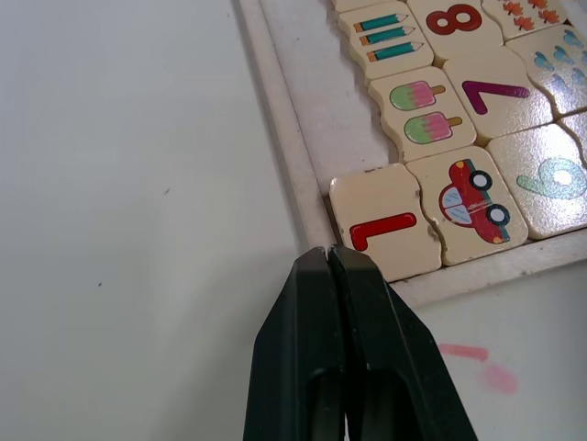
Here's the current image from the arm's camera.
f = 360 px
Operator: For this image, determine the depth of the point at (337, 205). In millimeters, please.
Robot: 115 mm
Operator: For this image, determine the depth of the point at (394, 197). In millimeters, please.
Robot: 115 mm
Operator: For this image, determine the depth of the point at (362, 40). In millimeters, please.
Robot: 139 mm
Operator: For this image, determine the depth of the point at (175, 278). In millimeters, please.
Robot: 112 mm
